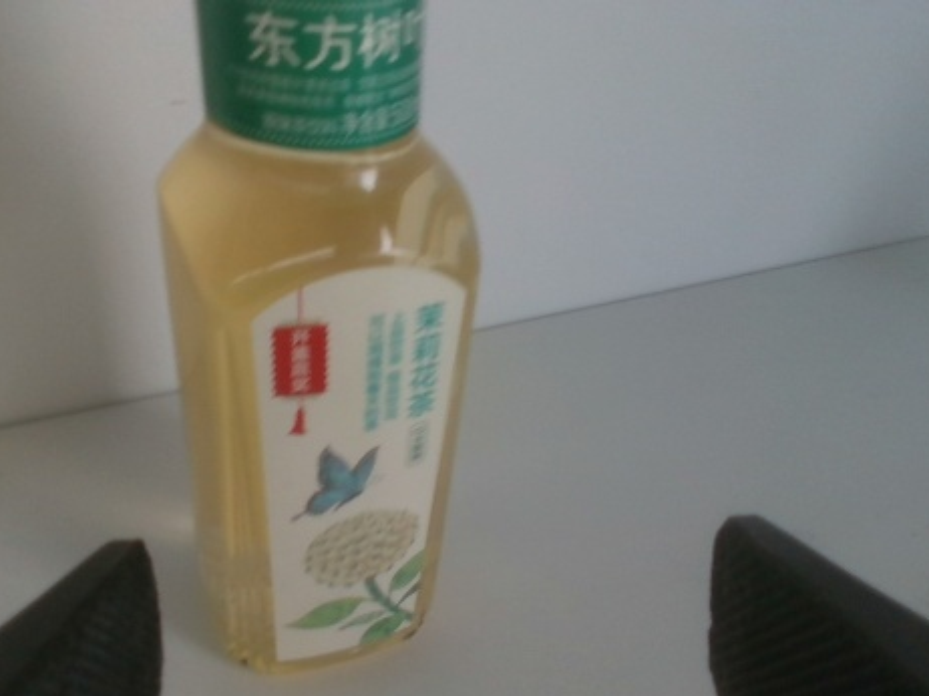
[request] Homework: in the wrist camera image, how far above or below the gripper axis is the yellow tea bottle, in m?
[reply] Approximately 0.035 m up.
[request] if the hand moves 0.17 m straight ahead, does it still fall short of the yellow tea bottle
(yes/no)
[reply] No
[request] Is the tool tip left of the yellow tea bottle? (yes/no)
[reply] No
